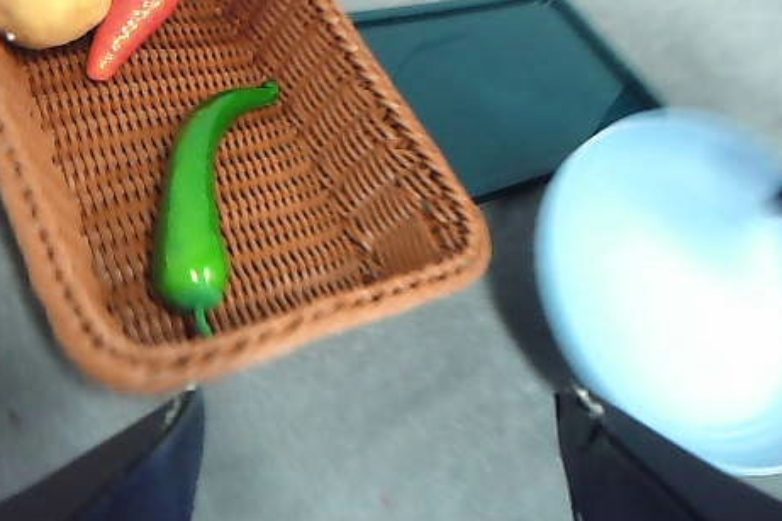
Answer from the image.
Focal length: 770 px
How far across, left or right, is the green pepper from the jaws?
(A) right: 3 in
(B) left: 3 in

B

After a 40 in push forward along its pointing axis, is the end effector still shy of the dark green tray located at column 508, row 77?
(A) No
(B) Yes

A

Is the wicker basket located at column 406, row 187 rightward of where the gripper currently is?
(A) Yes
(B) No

A

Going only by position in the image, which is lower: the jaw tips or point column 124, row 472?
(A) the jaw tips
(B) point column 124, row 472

B

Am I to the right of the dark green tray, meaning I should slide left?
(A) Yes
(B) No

B

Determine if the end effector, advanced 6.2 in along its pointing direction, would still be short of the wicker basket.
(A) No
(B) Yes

B

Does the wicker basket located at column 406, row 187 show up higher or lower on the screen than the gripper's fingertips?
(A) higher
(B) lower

A

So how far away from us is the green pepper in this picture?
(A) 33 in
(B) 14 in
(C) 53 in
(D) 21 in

B

